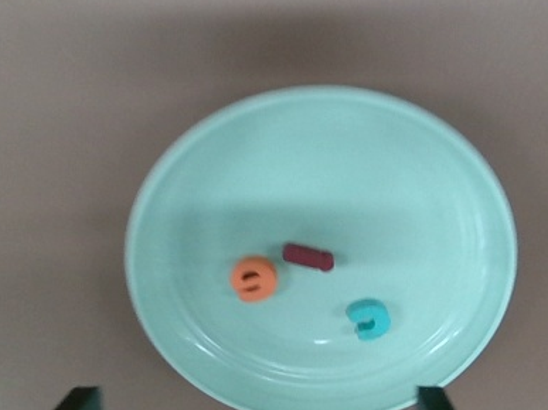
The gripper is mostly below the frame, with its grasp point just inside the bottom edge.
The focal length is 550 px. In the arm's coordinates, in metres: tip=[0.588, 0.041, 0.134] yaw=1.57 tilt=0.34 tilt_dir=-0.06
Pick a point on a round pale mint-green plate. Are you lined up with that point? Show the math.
Round pale mint-green plate: at (351, 173)
Going straight down, the gripper lands at: (279, 204)
Gap right in the picture: about 0.037 m
Gap up in the picture: about 0.016 m
Picture right, in the arm's axes = (cos(yaw), sin(yaw)) = (cos(1.57), sin(1.57)) = (0.001, 1.000)
Picture up, in the arm's axes = (-sin(yaw), cos(yaw)) = (-1.000, 0.001)
Move = gap right * picture right + gap up * picture up = 0.037 * (0.001, 1.000) + 0.016 * (-1.000, 0.001) = (-0.016, 0.037) m
New position = tip + move = (0.588, 0.041) + (-0.016, 0.037) = (0.572, 0.078) m
Length of the move = sqrt((-0.016)^2 + 0.037^2) = 0.040 m
Lined up (within 0.02 m)? 0.040 >= 0.02, so no
